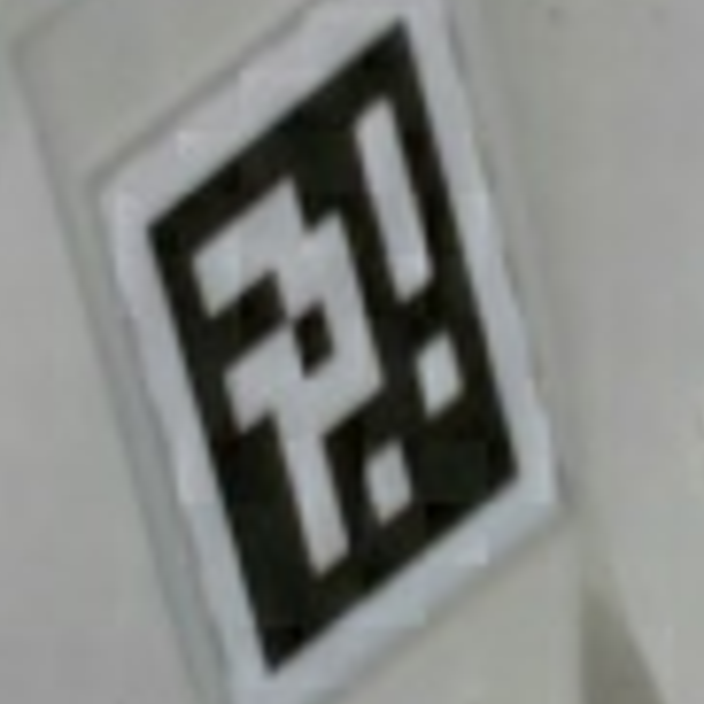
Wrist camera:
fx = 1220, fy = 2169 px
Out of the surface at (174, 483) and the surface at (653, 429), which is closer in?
I'd say the surface at (174, 483).
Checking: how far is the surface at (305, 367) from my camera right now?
About 84 mm.
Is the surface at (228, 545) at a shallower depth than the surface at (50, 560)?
yes
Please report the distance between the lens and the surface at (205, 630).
About 85 mm from the camera.
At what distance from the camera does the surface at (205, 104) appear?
It's about 84 mm away.
